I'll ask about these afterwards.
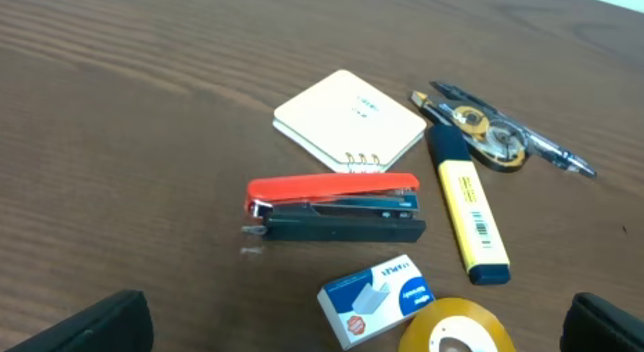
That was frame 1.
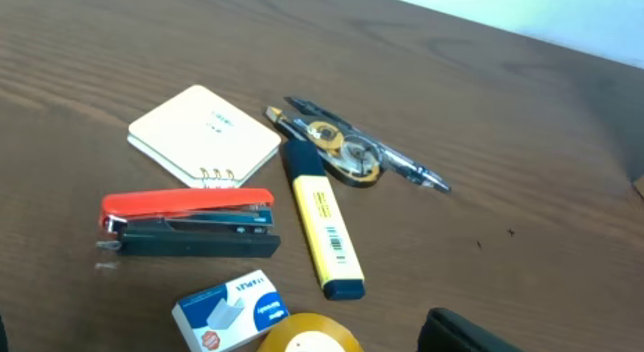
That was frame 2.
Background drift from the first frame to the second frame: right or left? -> Left.
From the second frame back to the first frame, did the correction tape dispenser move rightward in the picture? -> Yes.
